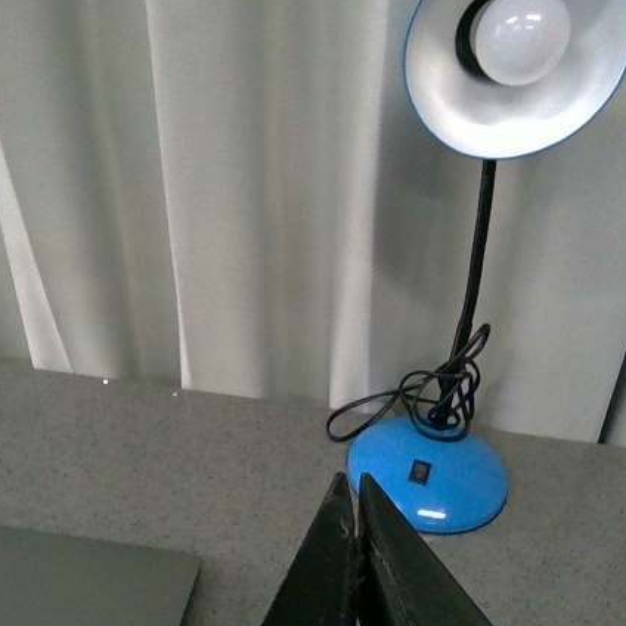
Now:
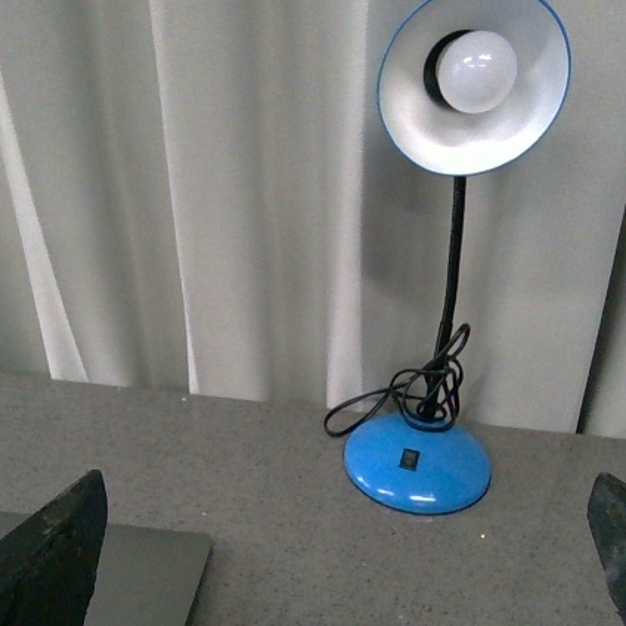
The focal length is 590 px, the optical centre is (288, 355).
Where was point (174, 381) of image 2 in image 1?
[166, 374]
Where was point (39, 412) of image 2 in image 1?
[17, 406]
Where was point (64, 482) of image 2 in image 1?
[40, 486]
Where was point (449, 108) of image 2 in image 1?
[485, 79]
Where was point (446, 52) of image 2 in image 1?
[485, 11]
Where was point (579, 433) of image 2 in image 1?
[602, 443]
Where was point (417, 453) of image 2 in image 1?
[428, 466]
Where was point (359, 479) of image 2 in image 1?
hidden
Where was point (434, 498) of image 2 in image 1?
[446, 515]
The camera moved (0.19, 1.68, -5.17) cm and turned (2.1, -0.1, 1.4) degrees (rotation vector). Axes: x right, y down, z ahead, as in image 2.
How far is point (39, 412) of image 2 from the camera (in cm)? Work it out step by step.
In image 1: (17, 406)
Lens distortion: small
Corrected for the turn = (17, 406) rotated by (-2.1, 0.1, -1.4) degrees = (19, 434)
Shift in y = 434 - 412 = 22 px
Pixels from centre = 434 - 355 = 79 px
Depth = (focal length * move down - pixels from centre * move ahead) / shift = (590 * 1.68 - 79 * (-5.17)) / 22 = (991.2 - (-408.43)) / 22 = 1399.63 / 22 = 63.6 cm
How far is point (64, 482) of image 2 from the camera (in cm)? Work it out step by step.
In image 1: (40, 486)
Lens distortion: small
Corrected for the turn = (40, 486) rotated by (-2.1, 0.1, -1.4) degrees = (43, 515)
Shift in y = 515 - 482 = 33 px
Pixels from centre = 515 - 355 = 160 px
Depth = (focal length * move down - pixels from centre * move ahead) / shift = (590 * 1.68 - 160 * (-5.17)) / 33 = (991.2 - (-827.2)) / 33 = 1818.4 / 33 = 55.1 cm
